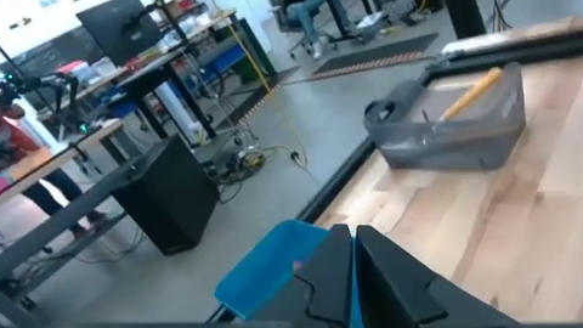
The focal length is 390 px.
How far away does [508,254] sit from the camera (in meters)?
0.365

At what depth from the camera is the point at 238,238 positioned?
2.370m

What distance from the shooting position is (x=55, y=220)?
8.157 ft

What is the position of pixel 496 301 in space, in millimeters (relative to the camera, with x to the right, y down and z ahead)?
(181, 122, 332)

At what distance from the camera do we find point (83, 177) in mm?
3085

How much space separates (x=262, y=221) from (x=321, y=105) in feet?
5.068

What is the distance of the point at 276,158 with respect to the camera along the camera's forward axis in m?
3.080

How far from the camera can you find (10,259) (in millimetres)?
2393

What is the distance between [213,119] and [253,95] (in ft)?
3.009

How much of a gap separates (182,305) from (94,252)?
1.523 metres

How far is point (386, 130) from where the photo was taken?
1.787ft

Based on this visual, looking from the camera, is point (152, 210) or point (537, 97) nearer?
point (537, 97)

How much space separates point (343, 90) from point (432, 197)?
127.30 inches

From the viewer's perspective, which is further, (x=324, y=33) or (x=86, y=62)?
(x=324, y=33)

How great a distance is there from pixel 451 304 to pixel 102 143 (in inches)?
123.46

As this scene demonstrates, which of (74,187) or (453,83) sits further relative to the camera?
(74,187)

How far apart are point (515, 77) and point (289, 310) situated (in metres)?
0.521

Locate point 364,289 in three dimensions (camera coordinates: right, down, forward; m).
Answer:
(0.017, 0.029, 0.088)

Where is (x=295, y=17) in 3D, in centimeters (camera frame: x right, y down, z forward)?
(6.1, -184.4, 500.1)

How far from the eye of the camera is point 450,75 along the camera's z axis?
2.451ft

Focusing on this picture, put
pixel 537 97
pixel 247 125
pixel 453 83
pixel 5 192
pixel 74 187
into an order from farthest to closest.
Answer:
pixel 247 125 → pixel 74 187 → pixel 5 192 → pixel 453 83 → pixel 537 97

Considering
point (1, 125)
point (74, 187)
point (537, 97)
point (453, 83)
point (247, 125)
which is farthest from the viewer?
point (247, 125)

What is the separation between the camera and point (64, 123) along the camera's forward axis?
2.930 metres
